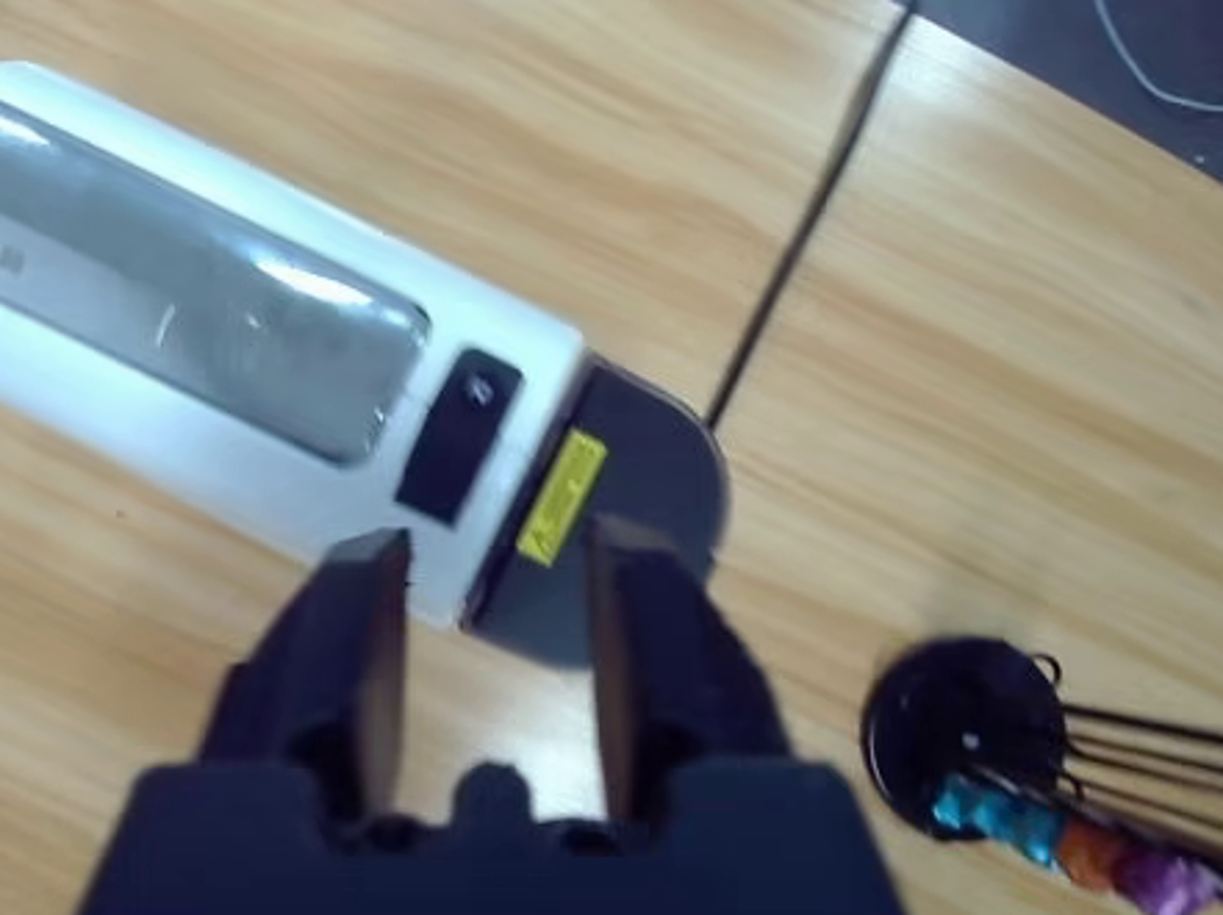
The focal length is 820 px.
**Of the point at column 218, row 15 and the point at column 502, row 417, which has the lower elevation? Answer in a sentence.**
The point at column 218, row 15 is lower.

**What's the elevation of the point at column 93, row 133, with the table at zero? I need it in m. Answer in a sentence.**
It's 0.211 m up.

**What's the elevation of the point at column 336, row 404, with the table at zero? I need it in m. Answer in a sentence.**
Its height is 0.220 m.

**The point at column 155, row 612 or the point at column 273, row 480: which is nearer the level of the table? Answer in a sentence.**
The point at column 155, row 612 is lower.

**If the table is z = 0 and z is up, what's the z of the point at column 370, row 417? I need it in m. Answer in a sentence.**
It's 0.220 m up.

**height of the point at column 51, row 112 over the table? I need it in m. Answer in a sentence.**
It's 0.212 m up.

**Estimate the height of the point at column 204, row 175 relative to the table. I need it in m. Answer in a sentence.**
Its height is 0.208 m.

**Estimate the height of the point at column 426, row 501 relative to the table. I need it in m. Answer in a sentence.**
Its height is 0.216 m.

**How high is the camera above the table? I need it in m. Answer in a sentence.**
The camera is at 0.443 m.

